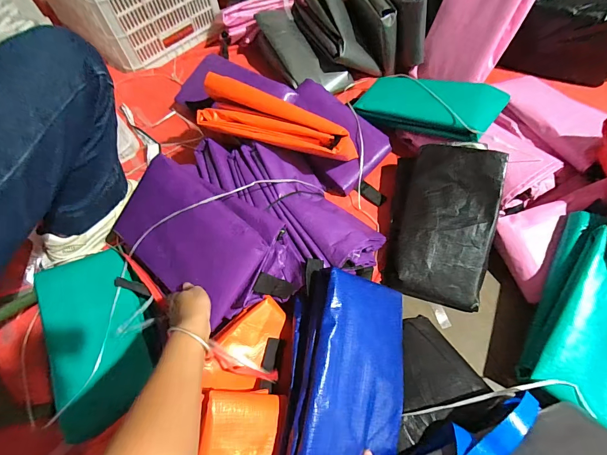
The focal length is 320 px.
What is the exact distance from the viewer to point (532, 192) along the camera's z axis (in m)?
0.626

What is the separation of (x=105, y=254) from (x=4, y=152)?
0.292m

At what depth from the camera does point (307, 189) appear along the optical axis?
0.661m

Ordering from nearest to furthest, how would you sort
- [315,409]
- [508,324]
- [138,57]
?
[315,409]
[508,324]
[138,57]

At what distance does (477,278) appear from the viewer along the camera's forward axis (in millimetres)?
605

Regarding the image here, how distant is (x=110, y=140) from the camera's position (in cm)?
56.0

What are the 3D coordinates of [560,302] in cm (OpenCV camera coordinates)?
(43.7, 12.8, 54.6)

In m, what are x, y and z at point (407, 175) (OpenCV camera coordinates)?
(0.223, -0.112, 0.689)

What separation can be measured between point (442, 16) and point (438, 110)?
311 mm

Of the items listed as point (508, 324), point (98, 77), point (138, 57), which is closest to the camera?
point (98, 77)

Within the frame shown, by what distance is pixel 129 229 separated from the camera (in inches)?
23.82

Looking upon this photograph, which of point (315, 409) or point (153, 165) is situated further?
point (153, 165)

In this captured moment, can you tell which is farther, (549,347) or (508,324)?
(508,324)

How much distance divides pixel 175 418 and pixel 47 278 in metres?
0.483

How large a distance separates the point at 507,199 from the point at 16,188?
0.790m

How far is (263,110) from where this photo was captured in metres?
0.635

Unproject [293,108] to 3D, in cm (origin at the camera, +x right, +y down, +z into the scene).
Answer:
(-2.0, -23.3, 62.7)

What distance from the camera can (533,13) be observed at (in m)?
0.788

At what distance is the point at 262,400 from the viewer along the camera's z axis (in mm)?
450

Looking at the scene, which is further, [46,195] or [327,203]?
[327,203]

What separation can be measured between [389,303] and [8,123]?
22.81 inches

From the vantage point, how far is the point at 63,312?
1.866 ft

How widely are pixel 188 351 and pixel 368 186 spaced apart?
0.543 m
